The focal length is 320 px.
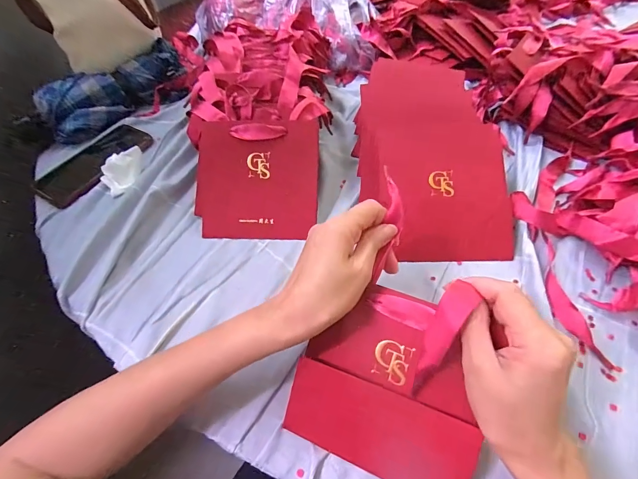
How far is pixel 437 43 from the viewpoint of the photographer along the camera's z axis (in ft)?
1.85

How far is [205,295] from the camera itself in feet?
1.12

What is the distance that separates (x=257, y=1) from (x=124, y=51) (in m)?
0.27

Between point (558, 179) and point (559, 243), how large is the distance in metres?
0.10

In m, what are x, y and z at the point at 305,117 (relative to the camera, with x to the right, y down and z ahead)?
(-0.017, -0.146, 0.379)

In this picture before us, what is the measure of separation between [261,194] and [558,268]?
338 mm

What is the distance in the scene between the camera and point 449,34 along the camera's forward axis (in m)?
0.54

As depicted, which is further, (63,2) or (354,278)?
(63,2)

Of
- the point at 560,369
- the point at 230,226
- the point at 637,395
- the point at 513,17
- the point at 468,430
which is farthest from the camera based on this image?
the point at 513,17

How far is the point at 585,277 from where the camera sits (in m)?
0.33

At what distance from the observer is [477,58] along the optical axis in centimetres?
52.7

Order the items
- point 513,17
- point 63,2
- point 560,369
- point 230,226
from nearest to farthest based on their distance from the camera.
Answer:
point 560,369, point 230,226, point 63,2, point 513,17

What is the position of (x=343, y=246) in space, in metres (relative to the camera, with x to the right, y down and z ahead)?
(0.018, 0.005, 0.230)

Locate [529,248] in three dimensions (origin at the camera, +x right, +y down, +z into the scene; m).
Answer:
(0.222, 0.010, 0.335)

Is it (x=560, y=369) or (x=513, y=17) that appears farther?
(x=513, y=17)

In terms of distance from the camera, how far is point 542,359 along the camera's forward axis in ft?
0.60

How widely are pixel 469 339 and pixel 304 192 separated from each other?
0.792 ft

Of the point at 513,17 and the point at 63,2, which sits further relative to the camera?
the point at 513,17

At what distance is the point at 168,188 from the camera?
0.42 meters

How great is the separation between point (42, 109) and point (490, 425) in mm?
671

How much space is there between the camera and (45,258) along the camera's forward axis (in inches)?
15.09

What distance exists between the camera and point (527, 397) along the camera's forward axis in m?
0.18

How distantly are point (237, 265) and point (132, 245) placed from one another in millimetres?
132
